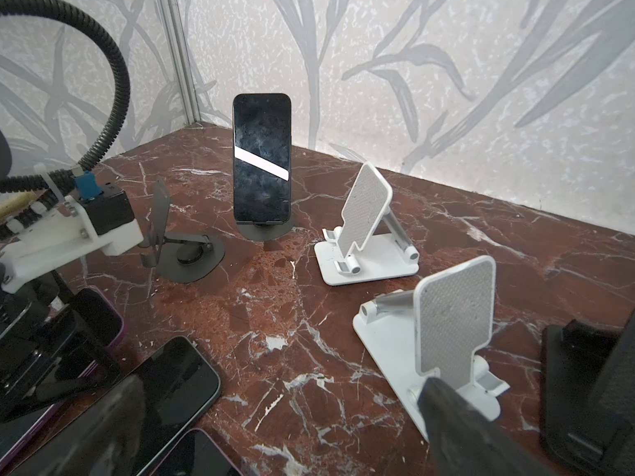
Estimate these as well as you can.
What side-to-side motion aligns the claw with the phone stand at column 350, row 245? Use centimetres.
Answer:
It comes to 7.4 centimeters right.
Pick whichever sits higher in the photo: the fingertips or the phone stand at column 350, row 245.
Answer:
In the photo, the phone stand at column 350, row 245 appears higher than the fingertips.
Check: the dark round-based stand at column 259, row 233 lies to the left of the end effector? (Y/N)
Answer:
Y
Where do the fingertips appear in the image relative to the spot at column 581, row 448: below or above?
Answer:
The fingertips appear above the spot at column 581, row 448 in the image.
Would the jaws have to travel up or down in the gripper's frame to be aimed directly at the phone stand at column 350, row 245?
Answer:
The gripper should go down.
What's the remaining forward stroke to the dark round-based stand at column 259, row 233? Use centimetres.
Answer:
Roughly 28.1 centimeters ahead of the tips.
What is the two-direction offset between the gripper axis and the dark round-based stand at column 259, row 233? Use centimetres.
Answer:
Move 3.1 centimeters left and 8.8 centimeters down.
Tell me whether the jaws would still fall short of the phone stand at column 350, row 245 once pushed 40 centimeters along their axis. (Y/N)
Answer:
N
